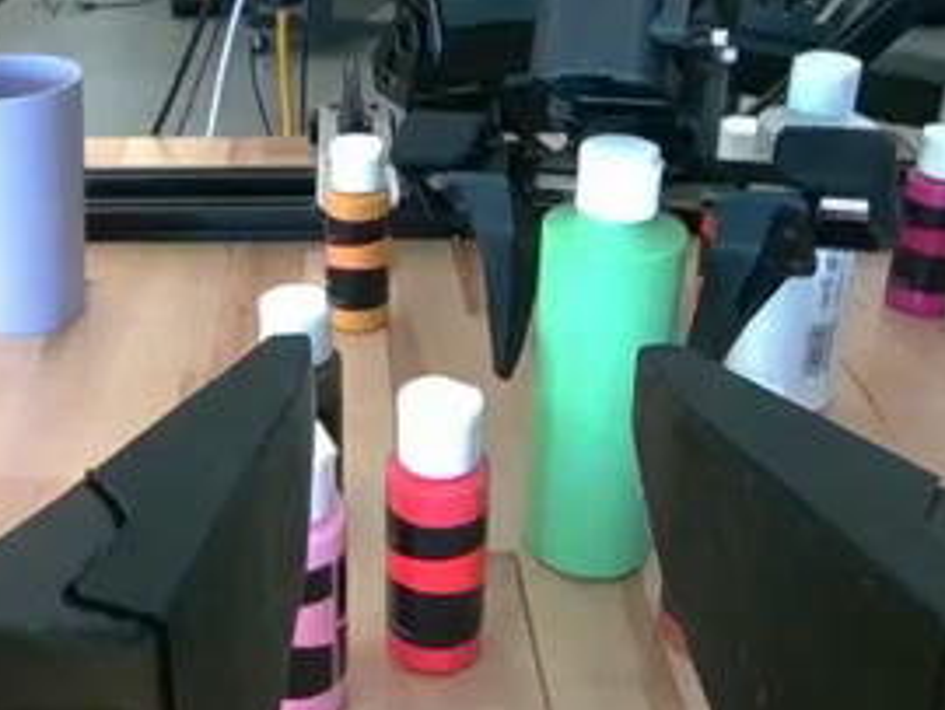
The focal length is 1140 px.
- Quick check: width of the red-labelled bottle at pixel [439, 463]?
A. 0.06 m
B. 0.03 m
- B.
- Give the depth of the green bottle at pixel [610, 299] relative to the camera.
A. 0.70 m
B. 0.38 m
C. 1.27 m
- B.
